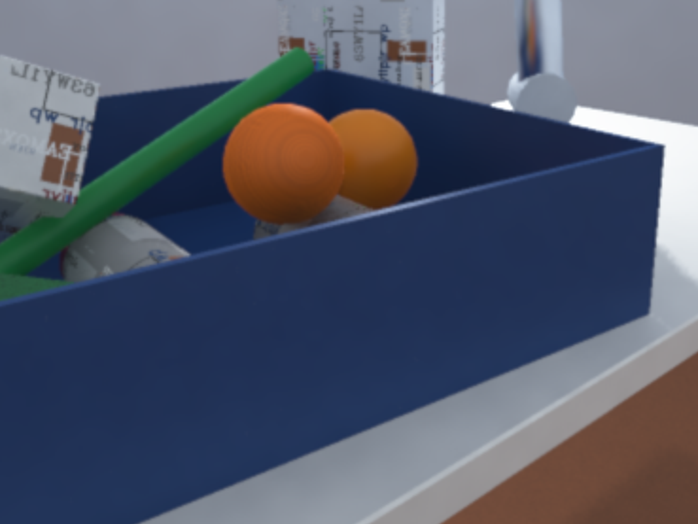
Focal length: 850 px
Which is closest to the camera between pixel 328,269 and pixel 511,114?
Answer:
pixel 328,269
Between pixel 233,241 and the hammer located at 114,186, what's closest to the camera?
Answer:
the hammer located at 114,186
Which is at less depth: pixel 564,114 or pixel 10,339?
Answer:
pixel 10,339
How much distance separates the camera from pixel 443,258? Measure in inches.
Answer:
18.0 inches
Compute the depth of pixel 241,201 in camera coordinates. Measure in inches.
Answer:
21.3 inches
